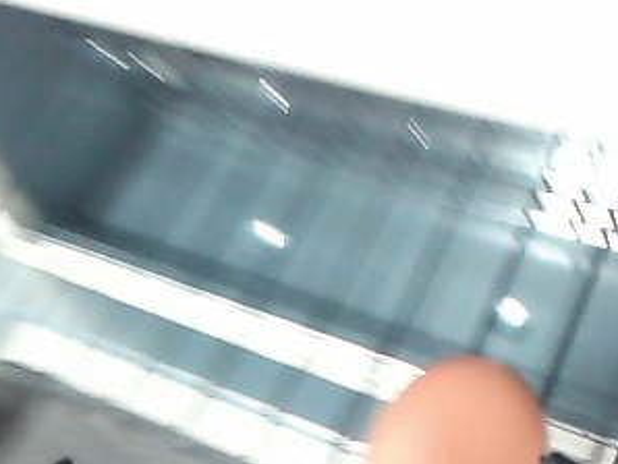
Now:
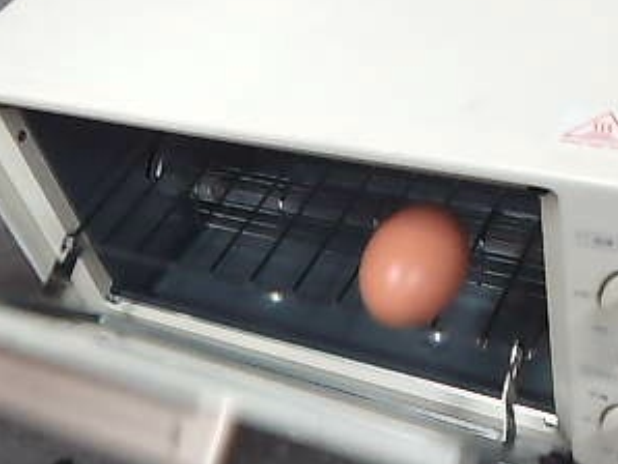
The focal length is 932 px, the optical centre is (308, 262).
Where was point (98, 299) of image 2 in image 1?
[2, 240]
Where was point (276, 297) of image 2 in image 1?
[266, 230]
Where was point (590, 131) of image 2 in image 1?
out of view
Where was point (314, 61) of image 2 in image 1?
out of view
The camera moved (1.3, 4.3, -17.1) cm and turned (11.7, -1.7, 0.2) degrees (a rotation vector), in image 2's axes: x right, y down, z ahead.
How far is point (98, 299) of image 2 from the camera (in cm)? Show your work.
In image 1: (2, 240)
Lens distortion: small
Without the rotation = (2, 240) rotated by (-11.7, 1.7, -0.2) degrees = (28, 433)
Disparity in y = 433 - 299 = 134 px
Pixels from centre = 433 - 262 = 171 px
Depth = (focal length * move down - pixels from centre * move ahead) / disparity = (932 * 4.3 - 171 * (-17.1)) / 134 = (4007.6 - (-2924.1)) / 134 = 6931.7 / 134 = 51.7 cm
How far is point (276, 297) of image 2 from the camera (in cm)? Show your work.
In image 1: (266, 230)
Lens distortion: small
Without the rotation = (266, 230) rotated by (-11.7, 1.7, -0.2) degrees = (294, 422)
Disparity in y = 422 - 297 = 125 px
Pixels from centre = 422 - 262 = 160 px
Depth = (focal length * move down - pixels from centre * move ahead) / disparity = (932 * 4.3 - 160 * (-17.1)) / 125 = (4007.6 - (-2736)) / 125 = 6743.6 / 125 = 53.9 cm
